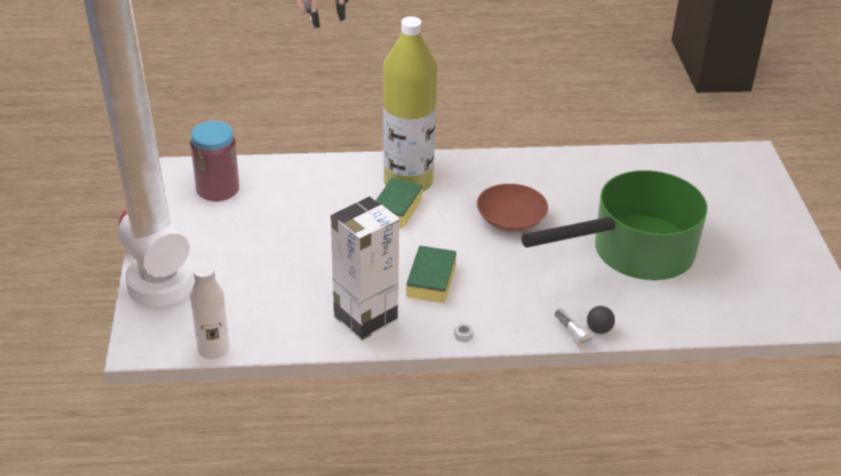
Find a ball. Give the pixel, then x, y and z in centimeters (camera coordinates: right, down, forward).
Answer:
[600,319], at (26.7, 12.1, 175.0)

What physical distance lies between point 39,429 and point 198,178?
1.09m

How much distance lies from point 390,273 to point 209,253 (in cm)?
35.1

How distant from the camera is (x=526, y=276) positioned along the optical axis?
6.156ft

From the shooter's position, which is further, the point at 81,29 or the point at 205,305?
the point at 81,29

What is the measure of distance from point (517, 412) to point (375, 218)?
129.6cm

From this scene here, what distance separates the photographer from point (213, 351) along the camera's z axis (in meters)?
1.71

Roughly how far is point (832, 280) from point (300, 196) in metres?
0.89

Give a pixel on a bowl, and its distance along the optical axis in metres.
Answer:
(512, 206), 2.008 metres

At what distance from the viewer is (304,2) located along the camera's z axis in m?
1.71

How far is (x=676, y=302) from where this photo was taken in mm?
1836

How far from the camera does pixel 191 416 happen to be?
2.81 meters

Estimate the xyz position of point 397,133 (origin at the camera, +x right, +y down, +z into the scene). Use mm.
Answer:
(-39, -174, 1959)

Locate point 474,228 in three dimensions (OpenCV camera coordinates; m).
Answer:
(0.090, -0.016, 1.966)

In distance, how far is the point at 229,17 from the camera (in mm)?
4295

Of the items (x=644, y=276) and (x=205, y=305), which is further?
(x=644, y=276)

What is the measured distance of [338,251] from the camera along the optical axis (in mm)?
1693

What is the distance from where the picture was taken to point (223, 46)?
4136mm

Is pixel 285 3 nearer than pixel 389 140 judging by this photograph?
No
